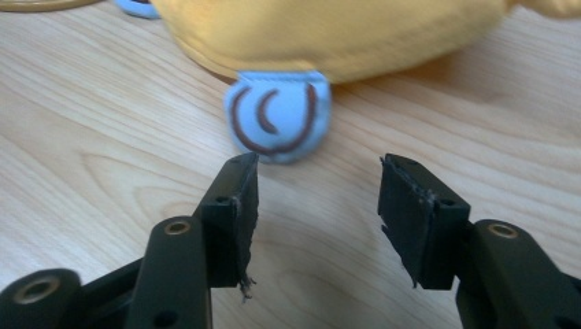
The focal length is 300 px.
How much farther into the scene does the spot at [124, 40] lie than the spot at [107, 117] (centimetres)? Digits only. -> 2.4
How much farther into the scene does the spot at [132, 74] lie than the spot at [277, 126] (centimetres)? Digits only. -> 3.6
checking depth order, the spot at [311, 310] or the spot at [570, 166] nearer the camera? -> spot at [311, 310]
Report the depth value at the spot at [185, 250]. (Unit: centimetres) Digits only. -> 6.1
